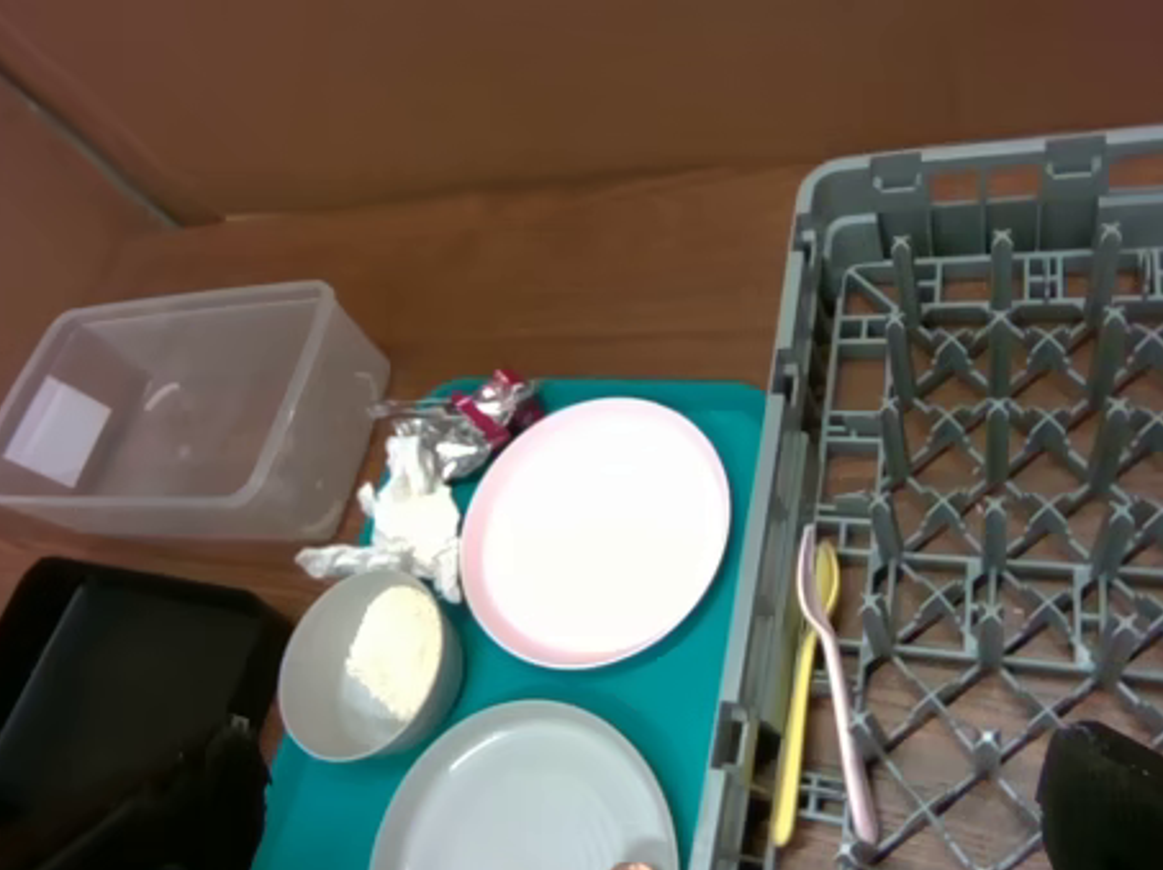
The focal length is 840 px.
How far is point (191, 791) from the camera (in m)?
0.08
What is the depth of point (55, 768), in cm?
61.8
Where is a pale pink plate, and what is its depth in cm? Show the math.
Pixel: (596, 527)
Opposite edges: (492, 638), (699, 431)
Size in pixels = √((699 - 492)² + (638 - 431)²) = 293 px
Actual size ≈ 18.6 cm
Distance = focal length × actual size / size in pixels = 840 × 18.6 / 293 = 53.3 cm
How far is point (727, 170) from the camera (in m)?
0.68
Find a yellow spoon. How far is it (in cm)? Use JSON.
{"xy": [786, 794], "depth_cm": 40.5}
